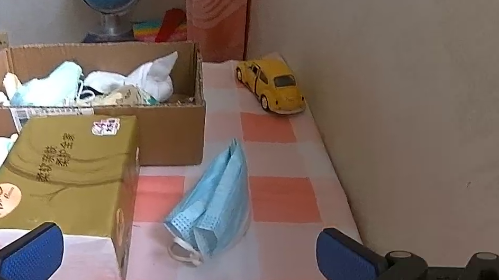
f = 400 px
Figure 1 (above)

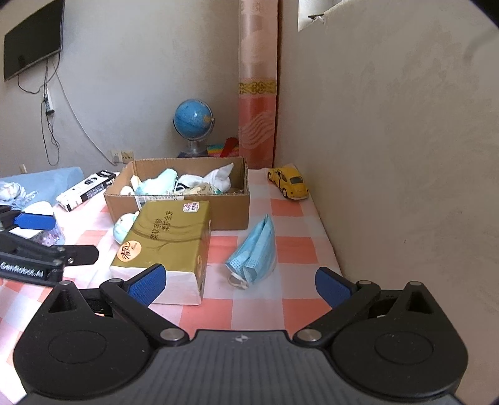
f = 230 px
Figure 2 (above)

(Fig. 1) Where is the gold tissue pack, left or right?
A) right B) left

B

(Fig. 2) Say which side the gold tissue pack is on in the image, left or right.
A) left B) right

A

